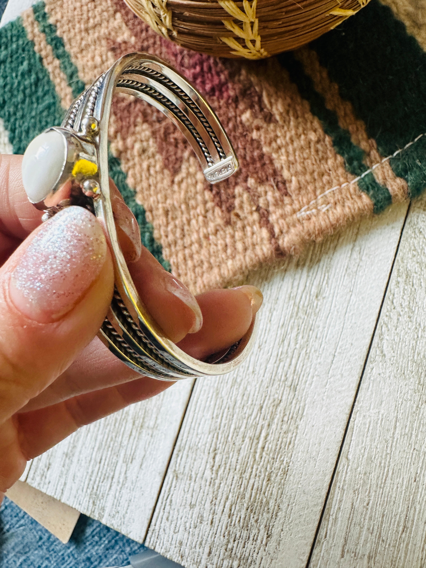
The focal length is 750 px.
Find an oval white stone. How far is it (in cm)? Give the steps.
Location: (43, 164)
Opposite edges: (32, 201), (54, 130)
Size in the image = √((54 - 32)² + (201 - 130)²) = 74 px
Actual size ≈ 1.3 cm
Distance = focal length · actual size / size in the image = 750 · 1.3 / 74 = 13.2 cm
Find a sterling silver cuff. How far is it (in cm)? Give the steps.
Location: (95, 196)
Opposite edges: (116, 62), (159, 378)
Size in the image = √((159 - 116)² + (378 - 62)²) = 319 px
Actual size ≈ 5.8 cm
Distance = focal length · actual size / size in the image = 750 · 5.8 / 319 = 13.6 cm
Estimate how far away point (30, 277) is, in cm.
12.5
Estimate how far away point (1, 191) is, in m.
0.17
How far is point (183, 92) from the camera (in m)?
0.17
